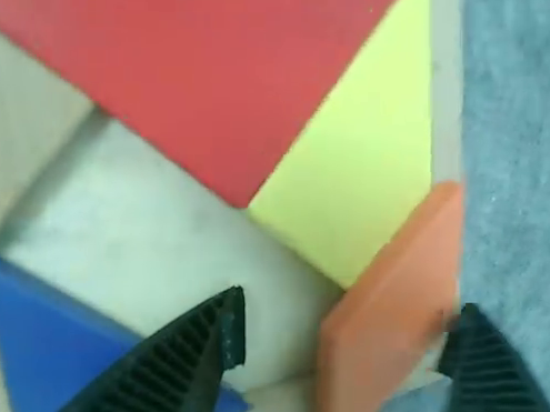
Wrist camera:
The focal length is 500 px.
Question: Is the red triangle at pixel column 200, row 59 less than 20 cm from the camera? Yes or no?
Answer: yes

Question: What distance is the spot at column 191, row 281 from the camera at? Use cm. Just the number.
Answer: 11.3

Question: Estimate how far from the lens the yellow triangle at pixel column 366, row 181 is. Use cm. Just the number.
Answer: 11.9

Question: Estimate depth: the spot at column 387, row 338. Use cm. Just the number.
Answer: 11.7

